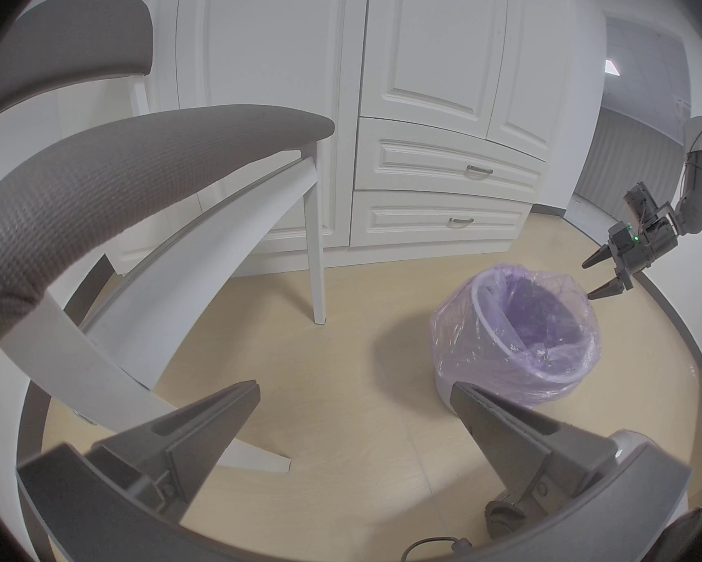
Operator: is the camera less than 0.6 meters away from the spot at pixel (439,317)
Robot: yes
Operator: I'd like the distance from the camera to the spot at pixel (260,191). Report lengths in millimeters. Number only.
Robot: 155
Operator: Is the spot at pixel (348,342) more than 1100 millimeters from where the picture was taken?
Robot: no
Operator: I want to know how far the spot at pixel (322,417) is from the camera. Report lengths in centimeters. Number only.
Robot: 36.2
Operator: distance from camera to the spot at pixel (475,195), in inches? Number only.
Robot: 24.5
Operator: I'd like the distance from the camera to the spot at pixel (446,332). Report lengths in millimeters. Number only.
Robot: 298
